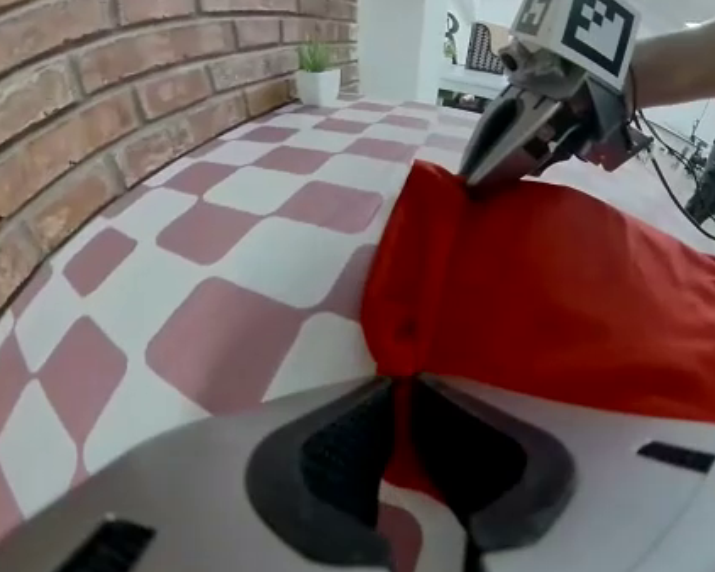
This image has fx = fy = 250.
Which one is less deep in the scene, pixel (365,187) or pixel (492,285)?

pixel (492,285)

Pixel (217,364) — depth?

~5.3 in

Is pixel (407,88) less than 10 in out from the lens?

nope

Find the difference in distance from the camera, pixel (268,78) versus pixel (456,249).

~8.1 in

So how far away from us is pixel (336,275) in this picture?

~6.7 in

